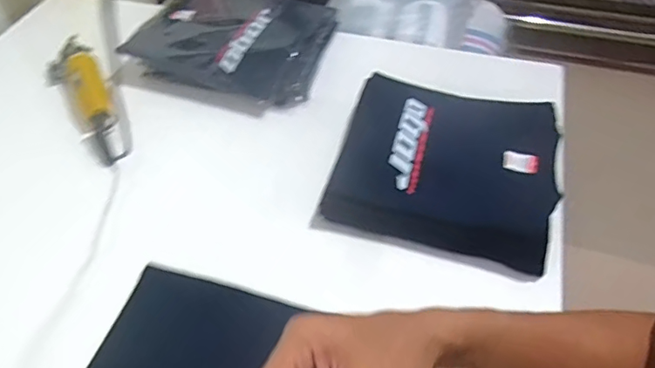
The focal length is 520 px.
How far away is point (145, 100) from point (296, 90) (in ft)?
1.008

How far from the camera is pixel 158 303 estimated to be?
0.688m

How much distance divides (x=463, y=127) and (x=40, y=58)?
2.847ft

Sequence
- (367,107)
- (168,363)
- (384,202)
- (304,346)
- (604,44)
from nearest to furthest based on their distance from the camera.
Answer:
1. (304,346)
2. (168,363)
3. (384,202)
4. (367,107)
5. (604,44)

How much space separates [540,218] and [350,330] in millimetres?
550

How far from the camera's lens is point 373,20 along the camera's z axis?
1.131 m

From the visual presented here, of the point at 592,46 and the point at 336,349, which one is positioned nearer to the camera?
the point at 336,349

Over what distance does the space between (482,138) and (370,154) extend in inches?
7.35

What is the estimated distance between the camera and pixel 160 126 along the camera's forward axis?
975 millimetres

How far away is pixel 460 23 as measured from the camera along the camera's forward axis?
128.4cm

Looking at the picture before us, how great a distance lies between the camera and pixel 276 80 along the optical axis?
985 millimetres

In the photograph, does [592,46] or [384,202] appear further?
[592,46]

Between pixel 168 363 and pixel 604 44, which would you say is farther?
pixel 604 44

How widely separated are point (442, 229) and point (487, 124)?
21.0cm

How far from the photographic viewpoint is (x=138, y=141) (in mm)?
951

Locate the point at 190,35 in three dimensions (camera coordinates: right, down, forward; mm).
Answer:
(-286, -310, 1073)

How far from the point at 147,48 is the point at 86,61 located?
0.125 metres

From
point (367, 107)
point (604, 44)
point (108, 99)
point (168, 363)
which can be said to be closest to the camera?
point (168, 363)

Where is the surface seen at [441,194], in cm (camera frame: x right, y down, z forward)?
(17.4, 1.5, 79.9)

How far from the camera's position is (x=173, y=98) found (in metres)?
1.017

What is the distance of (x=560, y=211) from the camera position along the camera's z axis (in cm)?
76.5

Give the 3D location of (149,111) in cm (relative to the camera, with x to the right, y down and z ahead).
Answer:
(-34.4, -14.1, 99.7)

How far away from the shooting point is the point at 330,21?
1141 millimetres
